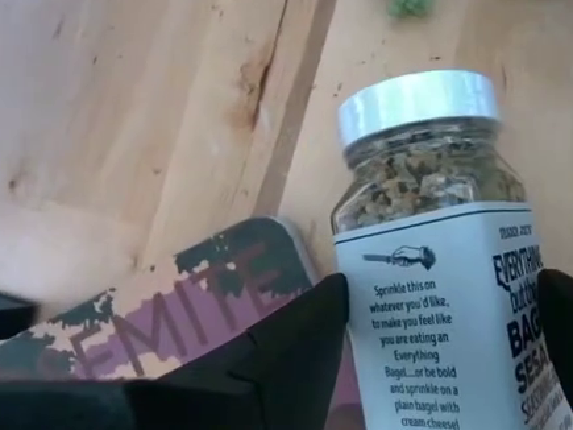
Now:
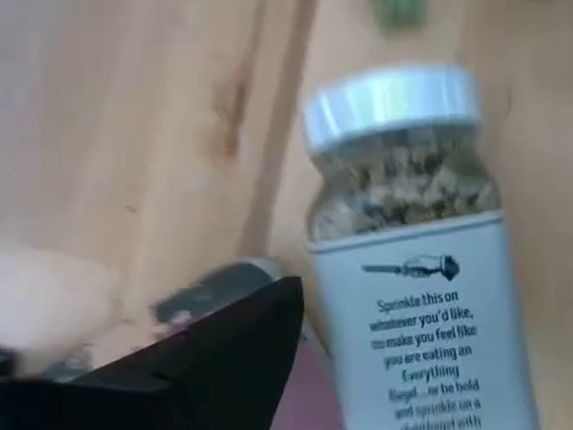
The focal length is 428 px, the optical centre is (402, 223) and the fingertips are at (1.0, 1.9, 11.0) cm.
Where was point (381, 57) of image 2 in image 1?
[391, 44]
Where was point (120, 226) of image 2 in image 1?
[144, 187]
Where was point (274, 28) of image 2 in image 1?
[298, 10]
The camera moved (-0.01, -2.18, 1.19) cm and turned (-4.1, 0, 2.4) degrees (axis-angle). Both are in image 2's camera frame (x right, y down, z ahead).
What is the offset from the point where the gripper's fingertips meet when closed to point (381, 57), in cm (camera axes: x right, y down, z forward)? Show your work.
In image 1: (391, 44)
Lens distortion: small
With the camera's turn undone = (391, 44) rotated by (4.1, 0, -2.4) degrees = (382, 7)
Parallax in y = 7 − 57 = -50 px
Pixels from centre = 7 − 223 = -216 px
Depth = (focal length × move down − pixels from centre × move ahead) / parallax = (428 × (-2.18) − (-216) × 1.19) / (-50) = (-933.04 − (-257.04)) / (-50) = -676 / (-50) = 13.5 cm
Right of the camera = (x − centre x) × depth / focal length = (381 − 402) × 13.5 / 428 = -0.7 cm
Down from the camera = (y − centre y) × depth / focal length = (57 − 223) × 13.5 / 428 = -5.2 cm
Offset = (right, down, depth) − fingertips = (-0.7, -5.2, 13.5) − (1.0, 1.9, 11.0) = (-1.7, -7.1, 2.5) cm
Between the fingers? no
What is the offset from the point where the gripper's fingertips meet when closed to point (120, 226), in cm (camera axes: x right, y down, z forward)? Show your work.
In image 1: (144, 187)
Lens distortion: small
With the camera's turn undone = (144, 187) rotated by (4.1, 0, -2.4) degrees = (140, 167)
Parallax in y = 167 − 226 = -59 px
Pixels from centre = 167 − 223 = -56 px
Depth = (focal length × move down − pixels from centre × move ahead) / parallax = (428 × (-2.18) − (-56) × 1.19) / (-59) = (-933.04 − (-66.64)) / (-59) = -866.4 / (-59) = 14.7 cm
Right of the camera = (x − centre x) × depth / focal length = (120 − 402) × 14.7 / 428 = -9.7 cm
Down from the camera = (y − centre y) × depth / focal length = (226 − 223) × 14.7 / 428 = 0.1 cm
Offset = (right, down, depth) − fingertips = (-9.7, 0.1, 14.7) − (1.0, 1.9, 11.0) = (-10.7, -1.8, 3.7) cm
Between the fingers? no
